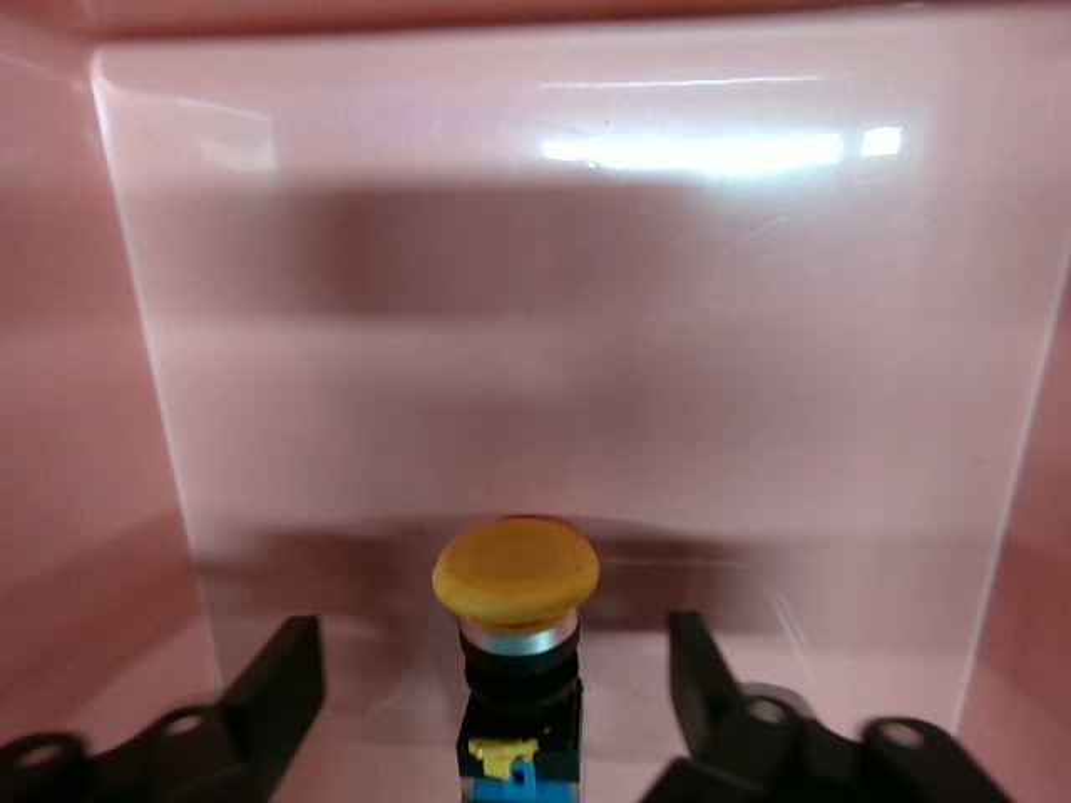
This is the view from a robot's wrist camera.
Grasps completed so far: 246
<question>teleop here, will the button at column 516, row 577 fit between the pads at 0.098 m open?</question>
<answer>yes</answer>
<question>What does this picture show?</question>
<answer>It shows a yellow-topped push button between two black gripper fingers inside a shiny pink container.</answer>
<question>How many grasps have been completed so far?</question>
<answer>246 grasps</answer>
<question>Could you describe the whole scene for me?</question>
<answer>A push-button switch with a round yellow-orange top stands in a glossy pink bin or tray, with black and blue parts below its cap. Two dark gripper fingers reach in from the bottom corners, one on either side of it. Bright light reflects off the shiny pink surface near the top.</answer>
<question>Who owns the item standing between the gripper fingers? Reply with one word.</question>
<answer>Unknown</answer>
